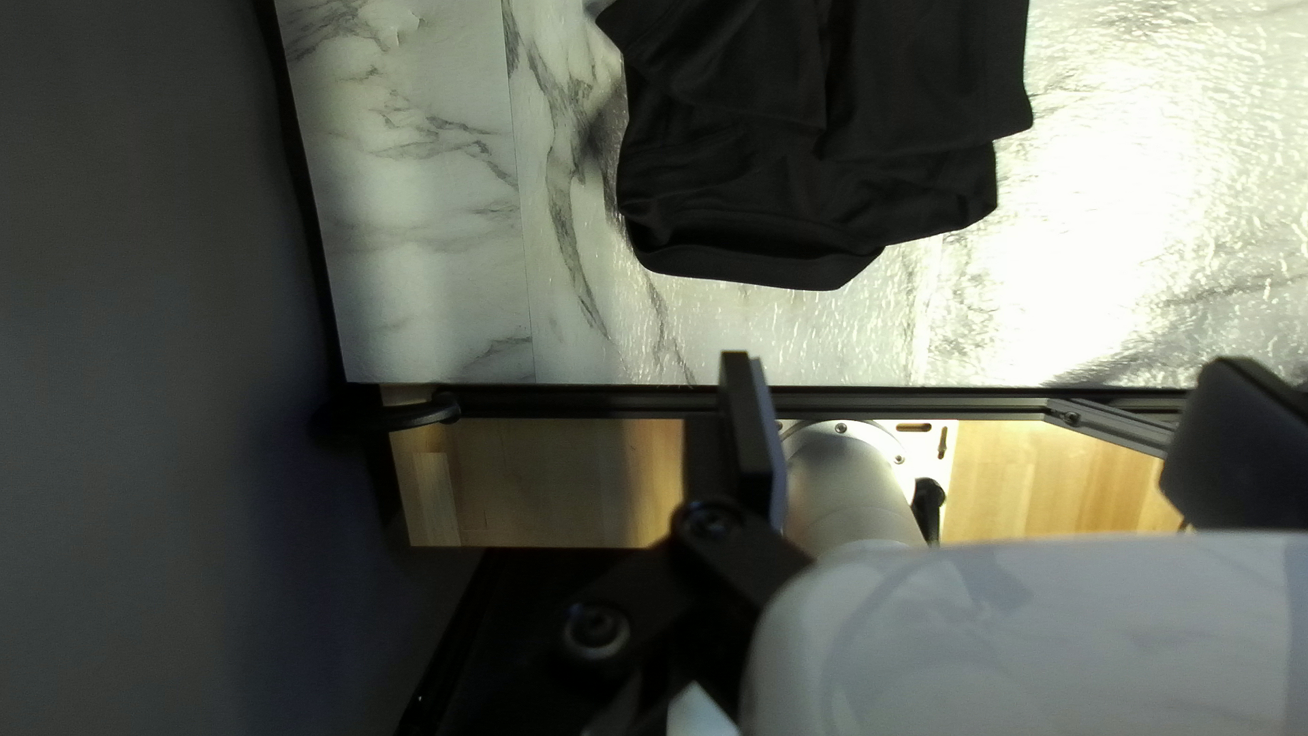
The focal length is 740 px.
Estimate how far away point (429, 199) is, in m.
0.546
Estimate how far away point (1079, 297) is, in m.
0.544
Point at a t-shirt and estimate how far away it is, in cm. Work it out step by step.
Location: (824, 108)
Endpoints: (622, 144), (992, 144)
Apparent size = 992 - 622 = 370 px
True size: about 24.8 cm
Distance = focal length * true size / apparent size = 740 * 24.8 / 370 = 49.6 cm
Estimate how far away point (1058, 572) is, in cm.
7.4
